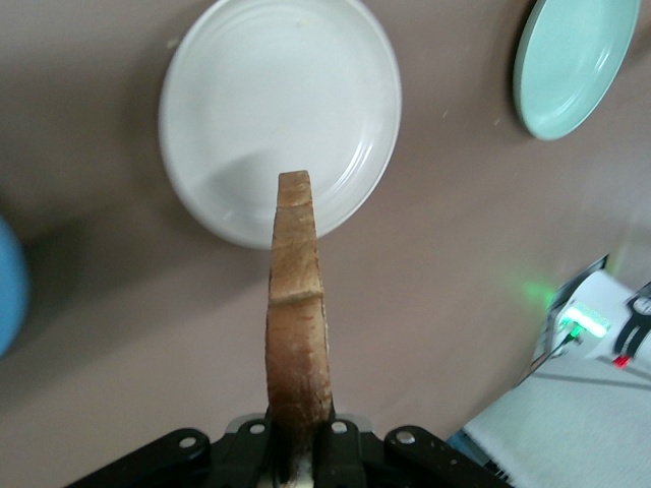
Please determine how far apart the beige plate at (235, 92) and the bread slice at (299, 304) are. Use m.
About 0.222 m.
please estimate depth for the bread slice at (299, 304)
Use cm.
About 11.8 cm.
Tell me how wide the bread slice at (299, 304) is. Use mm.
About 17 mm.
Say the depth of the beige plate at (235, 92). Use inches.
About 11.3 in.
